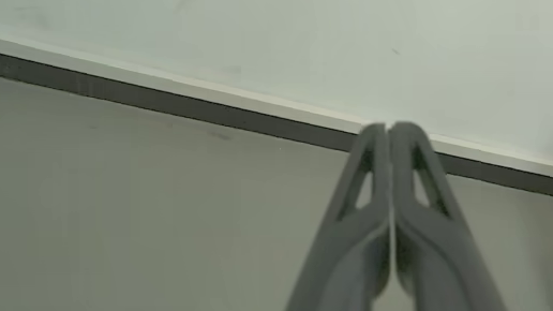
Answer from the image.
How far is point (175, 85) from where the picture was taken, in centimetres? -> 75.5 cm from the camera.
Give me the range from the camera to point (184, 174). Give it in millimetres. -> Maybe 731 mm.
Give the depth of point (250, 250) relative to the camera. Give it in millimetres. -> Its depth is about 670 mm.
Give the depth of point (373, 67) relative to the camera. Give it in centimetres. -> Roughly 71.4 cm from the viewpoint.
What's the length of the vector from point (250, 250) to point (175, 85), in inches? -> roughly 9.9 in
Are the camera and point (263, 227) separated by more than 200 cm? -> No.
